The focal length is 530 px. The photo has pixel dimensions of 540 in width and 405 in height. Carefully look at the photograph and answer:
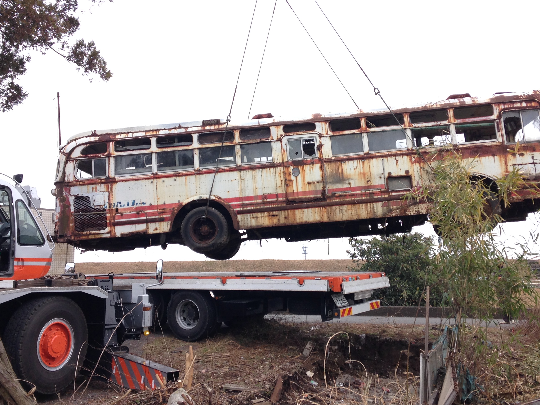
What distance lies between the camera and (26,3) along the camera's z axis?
5.62 meters

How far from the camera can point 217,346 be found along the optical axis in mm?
7679

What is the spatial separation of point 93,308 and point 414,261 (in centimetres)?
755

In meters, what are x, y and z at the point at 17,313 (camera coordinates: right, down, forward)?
(-2.59, 1.13, 5.53)

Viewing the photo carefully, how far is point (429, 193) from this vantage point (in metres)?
5.44

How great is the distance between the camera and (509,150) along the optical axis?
5.76m

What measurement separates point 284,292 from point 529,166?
5361mm

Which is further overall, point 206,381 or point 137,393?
point 206,381

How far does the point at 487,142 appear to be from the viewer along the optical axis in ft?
32.4

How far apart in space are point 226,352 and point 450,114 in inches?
237

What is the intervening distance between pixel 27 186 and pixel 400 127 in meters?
6.52

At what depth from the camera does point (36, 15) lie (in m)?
5.71

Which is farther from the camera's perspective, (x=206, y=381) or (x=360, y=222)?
(x=360, y=222)

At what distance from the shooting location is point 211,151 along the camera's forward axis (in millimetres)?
10607

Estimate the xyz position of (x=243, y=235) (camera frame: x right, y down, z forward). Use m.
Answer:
(-0.54, 0.67, 10.93)

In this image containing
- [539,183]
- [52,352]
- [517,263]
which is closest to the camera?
[517,263]

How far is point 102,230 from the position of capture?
35.3 ft

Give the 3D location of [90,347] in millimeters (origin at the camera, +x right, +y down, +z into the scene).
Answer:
(-2174, 1746, 6514)

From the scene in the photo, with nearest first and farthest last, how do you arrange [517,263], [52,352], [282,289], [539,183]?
[517,263] → [52,352] → [282,289] → [539,183]

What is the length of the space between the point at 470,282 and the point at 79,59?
5.31 meters

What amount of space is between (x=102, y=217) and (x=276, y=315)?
13.4ft

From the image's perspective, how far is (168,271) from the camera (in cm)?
984

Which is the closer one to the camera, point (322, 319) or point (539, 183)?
point (322, 319)
